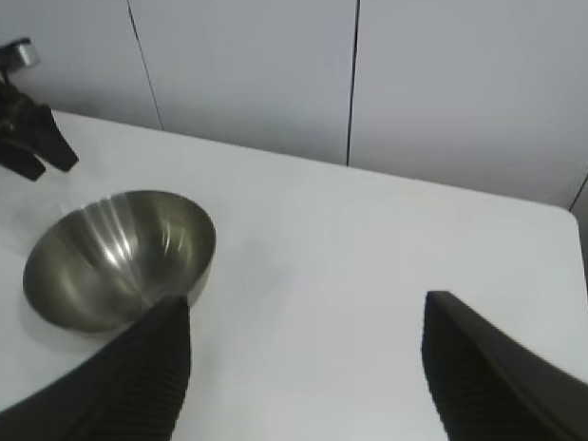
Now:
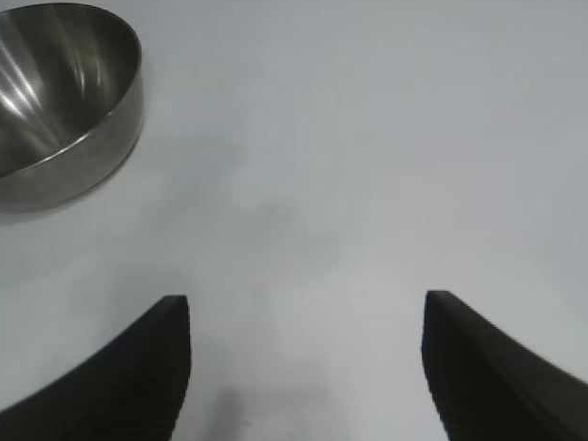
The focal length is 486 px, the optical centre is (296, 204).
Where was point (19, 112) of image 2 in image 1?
[115, 262]
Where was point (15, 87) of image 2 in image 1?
[116, 243]
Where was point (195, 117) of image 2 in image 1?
[243, 279]
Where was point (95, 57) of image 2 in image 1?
[178, 228]
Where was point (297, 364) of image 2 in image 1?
out of view
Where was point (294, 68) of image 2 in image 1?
[321, 247]
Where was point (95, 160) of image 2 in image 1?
hidden
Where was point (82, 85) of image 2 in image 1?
[166, 244]
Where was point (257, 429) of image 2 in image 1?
out of view
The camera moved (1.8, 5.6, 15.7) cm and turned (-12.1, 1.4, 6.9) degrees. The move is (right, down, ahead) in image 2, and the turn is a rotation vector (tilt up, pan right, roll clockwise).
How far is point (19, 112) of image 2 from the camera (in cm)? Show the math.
Same point in image 1: (115, 262)
Lens distortion: small
With the camera's turn undone = (115, 262) rotated by (12.1, -1.4, -6.9) degrees = (105, 181)
Disparity in x = 105 - 19 = 86 px
Pixels from centre = 105 - 296 = -191 px
Depth = (focal length * move right - pixels from centre * move ahead) / disparity = (486 * 1.8 - (-191) * 15.7) / 86 = (874.8 - (-2998.7)) / 86 = 3873.5 / 86 = 45.0 cm
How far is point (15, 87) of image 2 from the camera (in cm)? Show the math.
Same point in image 1: (116, 243)
Lens distortion: small
With the camera's turn undone = (116, 243) rotated by (12.1, -1.4, -6.9) degrees = (102, 162)
Disparity in x = 102 - 15 = 87 px
Pixels from centre = 102 - 296 = -194 px
Depth = (focal length * move right - pixels from centre * move ahead) / disparity = (486 * 1.8 - (-194) * 15.7) / 87 = (874.8 - (-3045.8)) / 87 = 3920.6 / 87 = 45.1 cm
